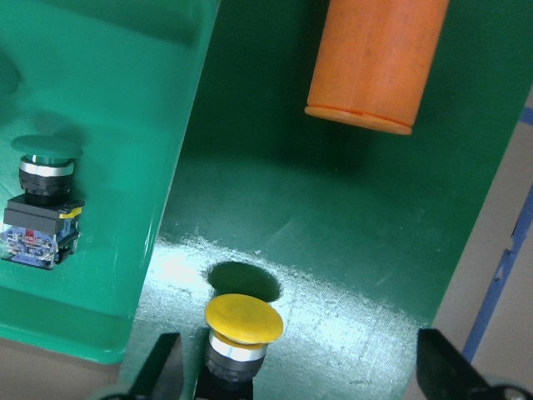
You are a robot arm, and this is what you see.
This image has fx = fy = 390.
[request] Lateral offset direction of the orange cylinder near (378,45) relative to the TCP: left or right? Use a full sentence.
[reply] In the photo, the orange cylinder near (378,45) is found to the right of the gripper.
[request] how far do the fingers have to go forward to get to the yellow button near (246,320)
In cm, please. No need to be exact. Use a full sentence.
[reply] For the fingertips to be even with the yellow button near (246,320), the arm must advance 2 centimetres.
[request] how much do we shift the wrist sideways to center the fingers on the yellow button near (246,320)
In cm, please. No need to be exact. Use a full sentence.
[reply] The side offset from the fingertips to the yellow button near (246,320) works out to 2 centimetres to the left.
